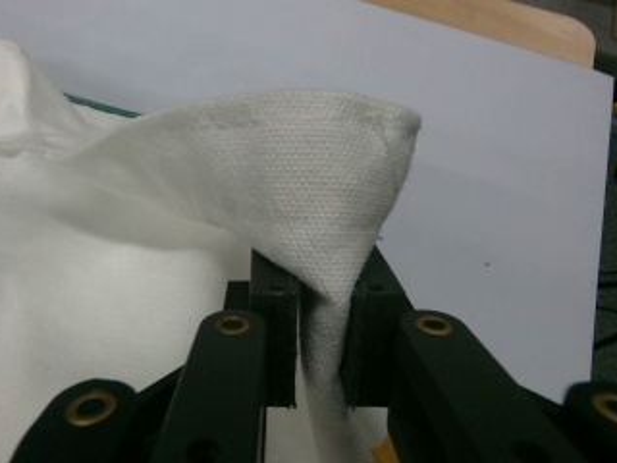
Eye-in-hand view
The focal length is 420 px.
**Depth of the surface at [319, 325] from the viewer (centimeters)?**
8.6 centimeters.

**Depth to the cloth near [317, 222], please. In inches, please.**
3.3 inches.

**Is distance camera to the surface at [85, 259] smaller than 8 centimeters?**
No.

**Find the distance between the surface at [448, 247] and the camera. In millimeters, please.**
228 millimeters.

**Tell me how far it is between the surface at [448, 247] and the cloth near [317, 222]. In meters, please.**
0.162 meters.

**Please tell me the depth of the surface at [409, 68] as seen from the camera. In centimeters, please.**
28.2 centimeters.

